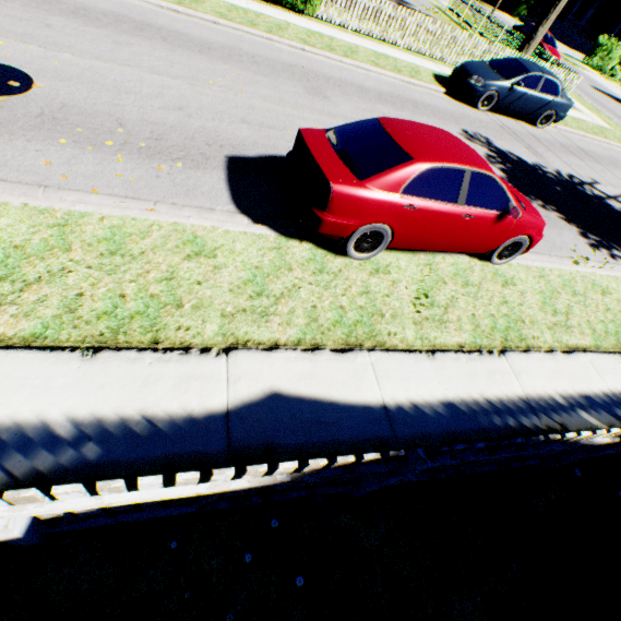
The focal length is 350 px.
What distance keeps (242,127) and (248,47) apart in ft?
15.2

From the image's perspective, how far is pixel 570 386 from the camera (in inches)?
209

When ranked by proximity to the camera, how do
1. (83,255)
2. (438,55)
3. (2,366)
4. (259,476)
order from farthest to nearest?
(438,55) → (83,255) → (2,366) → (259,476)

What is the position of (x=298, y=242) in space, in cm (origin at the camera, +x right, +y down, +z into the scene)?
(-19, -102, 522)

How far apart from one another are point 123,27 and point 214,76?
2.51m

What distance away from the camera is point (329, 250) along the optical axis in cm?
534

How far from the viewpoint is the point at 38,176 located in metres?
4.47

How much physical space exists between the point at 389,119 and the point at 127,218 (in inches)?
160

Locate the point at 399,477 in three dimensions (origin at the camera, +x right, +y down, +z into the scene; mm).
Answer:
(668, 1257, 2708)

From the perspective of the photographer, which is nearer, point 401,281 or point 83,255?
point 83,255

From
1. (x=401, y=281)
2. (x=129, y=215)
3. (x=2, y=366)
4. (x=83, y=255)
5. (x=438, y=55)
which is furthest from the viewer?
(x=438, y=55)

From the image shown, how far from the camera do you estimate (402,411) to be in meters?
4.10

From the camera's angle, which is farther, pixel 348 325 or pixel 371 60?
pixel 371 60

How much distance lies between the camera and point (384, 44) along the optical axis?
1469 centimetres

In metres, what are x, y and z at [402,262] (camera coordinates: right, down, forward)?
(1.49, -0.79, 5.77)

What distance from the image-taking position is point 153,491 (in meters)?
2.01

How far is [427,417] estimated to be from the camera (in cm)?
417

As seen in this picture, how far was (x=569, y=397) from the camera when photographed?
17.0ft

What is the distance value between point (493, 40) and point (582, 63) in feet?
60.8

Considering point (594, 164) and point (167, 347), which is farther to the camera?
point (594, 164)

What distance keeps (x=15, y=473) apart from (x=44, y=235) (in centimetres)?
257

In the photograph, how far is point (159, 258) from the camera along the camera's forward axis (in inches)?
166

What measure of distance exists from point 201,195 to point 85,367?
3.14m
